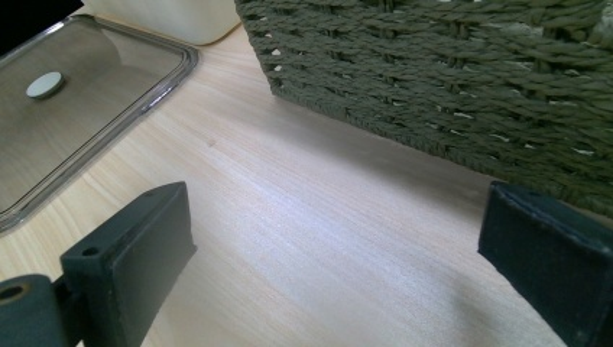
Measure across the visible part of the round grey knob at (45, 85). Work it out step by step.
Real span ≈ 3.7 cm
Edge pixels: (29, 96), (63, 74)
Span in pixels = √((63 − 29)² + (96 − 74)²) = 40 px
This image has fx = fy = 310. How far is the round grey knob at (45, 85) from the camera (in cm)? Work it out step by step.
Distance = focal length × real span / span in pixels = 310 × 3.7 / 40 = 28.7 cm
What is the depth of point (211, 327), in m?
0.135
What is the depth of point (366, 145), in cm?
16.8
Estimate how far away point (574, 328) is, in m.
0.066
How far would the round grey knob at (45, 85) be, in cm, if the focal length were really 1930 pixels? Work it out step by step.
Distance = focal length × real span / span in pixels = 1930 × 3.7 / 40 = 178.5 cm
